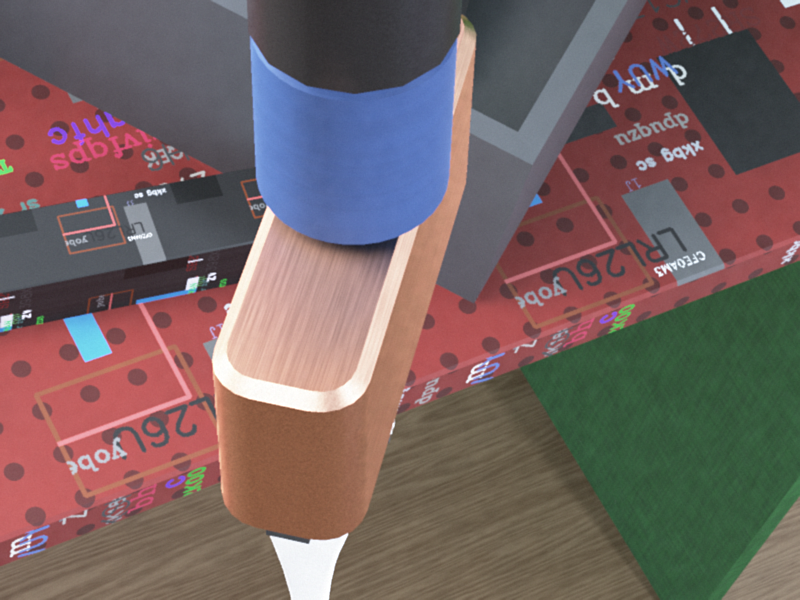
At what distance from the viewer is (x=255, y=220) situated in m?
1.057

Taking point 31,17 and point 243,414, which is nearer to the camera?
point 243,414

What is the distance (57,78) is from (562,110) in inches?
10.50

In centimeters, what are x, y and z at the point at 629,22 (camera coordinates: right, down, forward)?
(12.2, -14.8, 117.5)

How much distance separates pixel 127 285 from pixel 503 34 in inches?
10.82

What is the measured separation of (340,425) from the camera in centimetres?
49.8

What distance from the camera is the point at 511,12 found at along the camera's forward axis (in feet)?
3.947

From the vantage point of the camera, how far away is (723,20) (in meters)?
1.234

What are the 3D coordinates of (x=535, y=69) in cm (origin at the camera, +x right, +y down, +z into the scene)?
(7.3, -12.4, 118.5)

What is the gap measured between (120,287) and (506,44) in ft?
0.900

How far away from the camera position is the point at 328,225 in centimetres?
51.0

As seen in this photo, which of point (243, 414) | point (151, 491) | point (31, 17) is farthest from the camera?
point (31, 17)

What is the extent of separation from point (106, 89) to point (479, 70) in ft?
0.668

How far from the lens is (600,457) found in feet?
5.829

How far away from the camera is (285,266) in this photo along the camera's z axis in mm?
514

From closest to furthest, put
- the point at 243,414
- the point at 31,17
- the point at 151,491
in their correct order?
the point at 243,414
the point at 151,491
the point at 31,17

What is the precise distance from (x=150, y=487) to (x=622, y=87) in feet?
1.172

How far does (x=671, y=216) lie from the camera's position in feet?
3.785

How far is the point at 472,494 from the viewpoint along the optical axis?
1781 mm

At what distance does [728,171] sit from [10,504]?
427mm

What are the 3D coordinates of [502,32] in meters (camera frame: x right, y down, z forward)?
(0.056, -0.145, 1.194)

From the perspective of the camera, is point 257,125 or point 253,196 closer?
point 257,125
